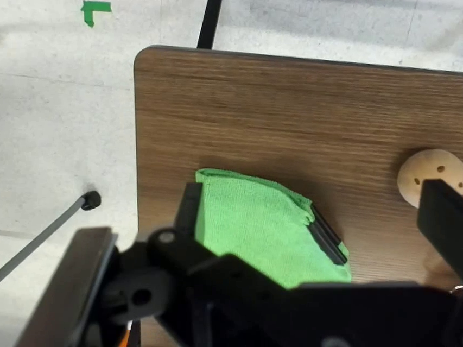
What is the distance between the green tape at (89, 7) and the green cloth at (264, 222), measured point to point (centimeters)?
85.4 cm.

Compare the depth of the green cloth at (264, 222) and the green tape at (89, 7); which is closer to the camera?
The green cloth.

